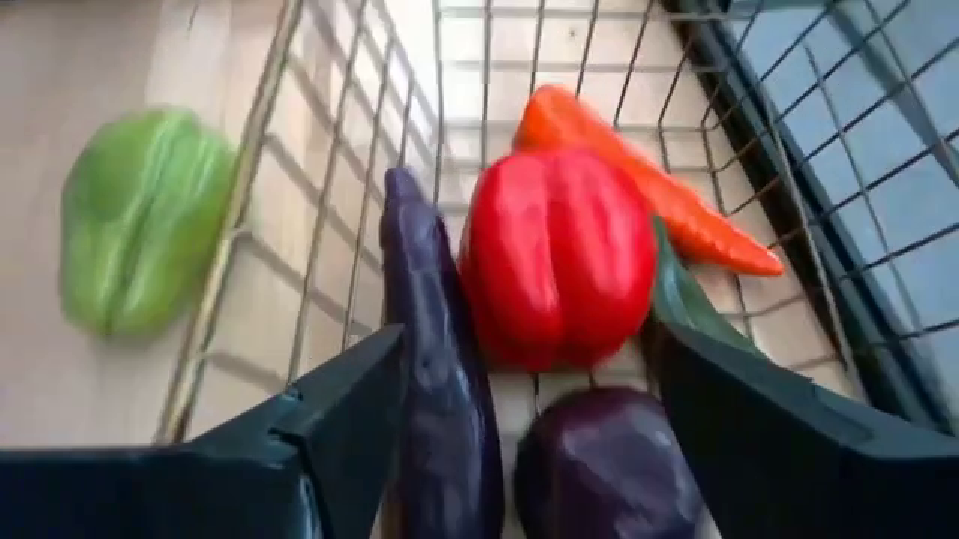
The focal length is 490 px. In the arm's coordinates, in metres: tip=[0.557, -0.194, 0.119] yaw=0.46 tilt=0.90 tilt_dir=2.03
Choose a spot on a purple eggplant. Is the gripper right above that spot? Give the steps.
Purple eggplant: at (447, 496)
Where the gripper would land: (501, 450)
Gap right in the image ≈ -0.020 m
Gap up in the image ≈ -0.022 m
Image right, in the arm's axes = (cos(yaw), sin(yaw)) = (cos(0.46), sin(0.46)) = (0.896, 0.444)
Image up, in the arm's axes = (-sin(yaw), cos(yaw)) = (-0.444, 0.896)
Move = gap right · image right + gap up · image up = -0.020 · (0.896, 0.444) + (-0.022) · (-0.444, 0.896) = (-0.008, -0.029) m
Goal = tip + move = (0.557, -0.194) + (-0.008, -0.029) = (0.549, -0.223) m
Distance to move = √((-0.008)² + (-0.029)²) = 0.030 m
Lined up (within 0.02 m)? 0.030 ≥ 0.02, so no
